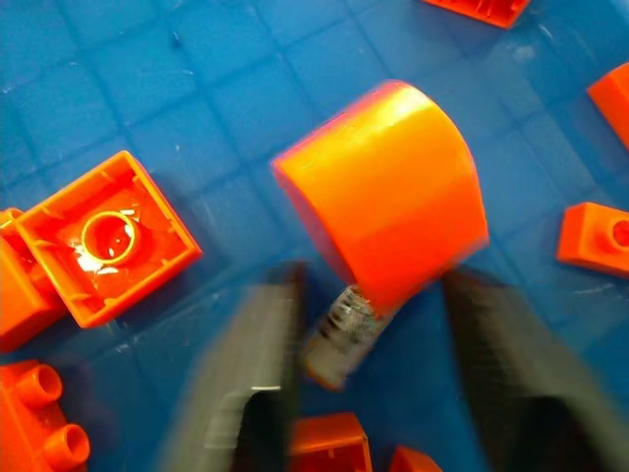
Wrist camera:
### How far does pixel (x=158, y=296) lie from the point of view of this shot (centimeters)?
11.2 centimeters

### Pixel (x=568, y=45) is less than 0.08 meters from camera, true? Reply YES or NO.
NO

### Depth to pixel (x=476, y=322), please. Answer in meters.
0.076 meters

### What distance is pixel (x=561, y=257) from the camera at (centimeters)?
11.8 centimeters

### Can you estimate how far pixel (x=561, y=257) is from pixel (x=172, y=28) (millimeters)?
147 millimeters

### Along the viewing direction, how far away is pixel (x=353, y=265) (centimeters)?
7.4 centimeters

